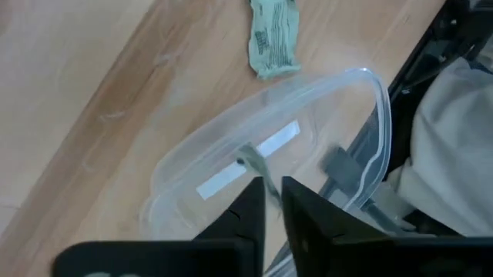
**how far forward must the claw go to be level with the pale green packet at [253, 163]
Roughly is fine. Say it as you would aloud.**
Five centimetres.

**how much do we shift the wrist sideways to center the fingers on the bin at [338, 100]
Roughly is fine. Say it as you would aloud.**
Right six centimetres.

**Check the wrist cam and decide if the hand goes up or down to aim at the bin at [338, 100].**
Up.

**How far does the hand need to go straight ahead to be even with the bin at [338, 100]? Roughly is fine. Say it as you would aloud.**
Nine centimetres.

